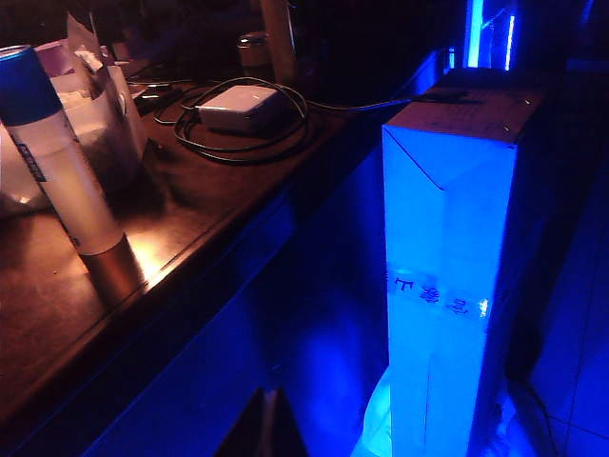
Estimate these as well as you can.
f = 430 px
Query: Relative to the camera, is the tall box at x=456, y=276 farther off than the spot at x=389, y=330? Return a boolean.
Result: false
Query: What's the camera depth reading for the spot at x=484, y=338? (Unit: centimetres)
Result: It's roughly 45.5 centimeters from the lens.
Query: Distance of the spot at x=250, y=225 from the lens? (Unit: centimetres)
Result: Roughly 36.5 centimeters from the viewpoint.
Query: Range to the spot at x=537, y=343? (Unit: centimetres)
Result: Looks like 105.6 centimeters.
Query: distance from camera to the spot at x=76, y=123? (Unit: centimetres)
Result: Estimated at 38.6 centimeters.
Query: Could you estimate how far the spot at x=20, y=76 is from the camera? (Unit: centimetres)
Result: The camera is 26.4 centimeters from the spot at x=20, y=76.
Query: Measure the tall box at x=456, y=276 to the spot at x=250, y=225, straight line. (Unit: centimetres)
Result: Somewhere around 21.3 centimeters.
